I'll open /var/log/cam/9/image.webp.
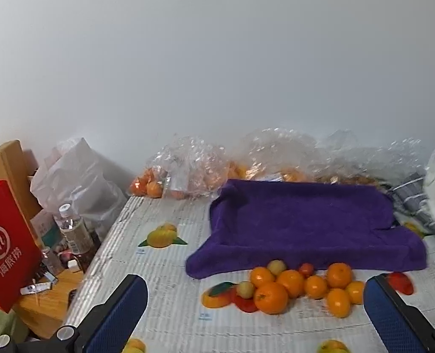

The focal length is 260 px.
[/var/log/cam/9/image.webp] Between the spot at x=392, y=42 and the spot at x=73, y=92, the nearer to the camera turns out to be the spot at x=392, y=42.
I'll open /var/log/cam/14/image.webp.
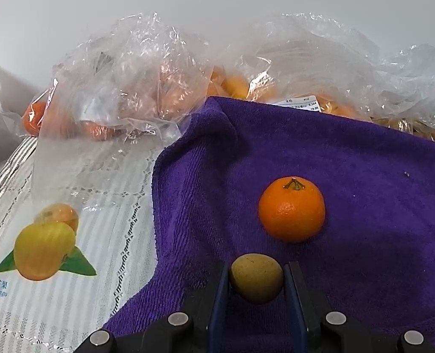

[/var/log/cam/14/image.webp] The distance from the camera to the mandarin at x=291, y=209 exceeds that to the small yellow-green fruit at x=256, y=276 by 4.0 centimeters.
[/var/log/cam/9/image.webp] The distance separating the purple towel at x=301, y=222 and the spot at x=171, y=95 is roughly 41.7 centimeters.
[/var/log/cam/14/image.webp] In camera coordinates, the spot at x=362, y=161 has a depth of 23.6 centimeters.
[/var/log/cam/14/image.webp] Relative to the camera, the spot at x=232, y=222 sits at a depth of 16.9 centimeters.
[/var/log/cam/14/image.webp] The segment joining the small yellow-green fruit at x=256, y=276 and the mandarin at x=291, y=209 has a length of 5.4 centimeters.
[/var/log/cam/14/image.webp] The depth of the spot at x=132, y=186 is 19.8 centimeters.
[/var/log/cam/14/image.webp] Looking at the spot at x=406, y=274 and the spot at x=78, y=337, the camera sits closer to the spot at x=78, y=337.
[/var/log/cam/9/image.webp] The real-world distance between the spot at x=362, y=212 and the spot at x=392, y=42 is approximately 43.1 centimeters.
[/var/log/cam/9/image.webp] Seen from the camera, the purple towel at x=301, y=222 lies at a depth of 46.1 centimeters.
